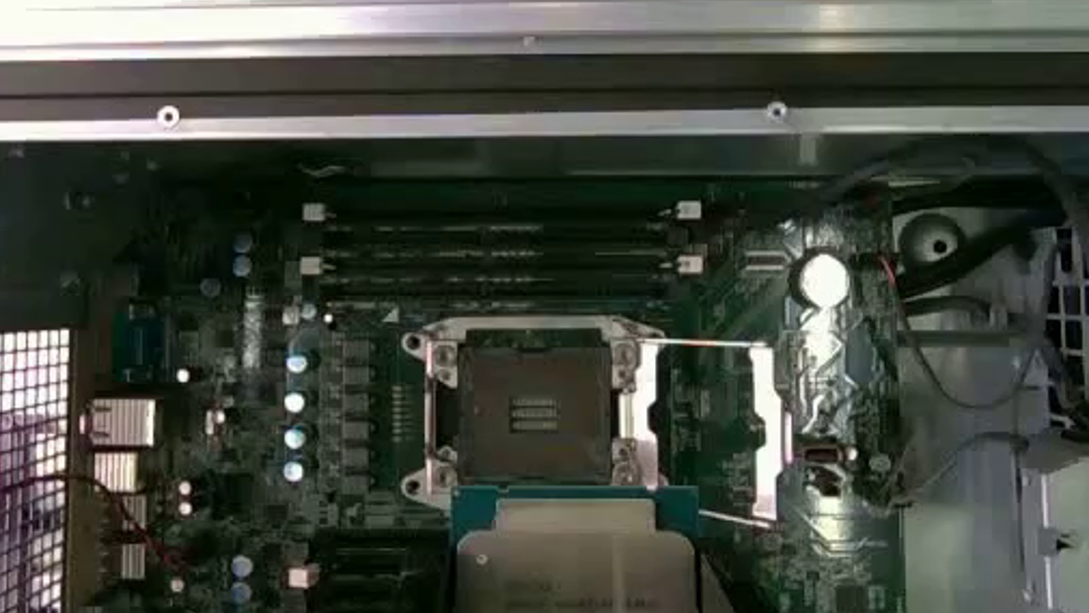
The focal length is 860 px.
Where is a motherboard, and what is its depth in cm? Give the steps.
Pixel: (331, 337)
Edges: (91, 419), (898, 416)
Size in the image = √((898 - 91)² + (419 - 416)²) = 807 px
Real size ≈ 30.1 cm
Depth = focal length × real size / size in the image = 860 × 30.1 / 807 = 32.1 cm
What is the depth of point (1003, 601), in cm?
34.0
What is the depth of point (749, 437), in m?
0.33
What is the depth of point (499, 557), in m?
0.14
